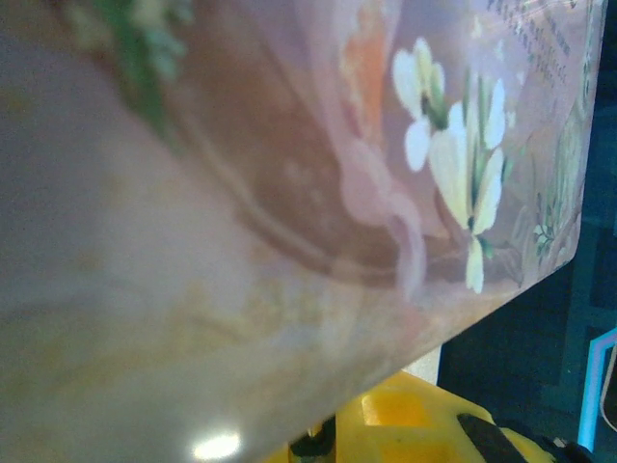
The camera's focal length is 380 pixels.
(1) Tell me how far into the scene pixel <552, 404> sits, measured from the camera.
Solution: roughly 574 mm
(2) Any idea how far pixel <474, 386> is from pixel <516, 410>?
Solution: roughly 68 mm
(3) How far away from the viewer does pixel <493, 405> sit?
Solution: roughly 617 mm
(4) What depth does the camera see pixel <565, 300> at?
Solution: roughly 572 mm
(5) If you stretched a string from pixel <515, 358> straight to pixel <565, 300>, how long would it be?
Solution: roughly 121 mm
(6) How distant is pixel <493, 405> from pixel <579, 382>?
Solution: roughly 133 mm
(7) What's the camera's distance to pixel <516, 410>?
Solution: roughly 600 mm
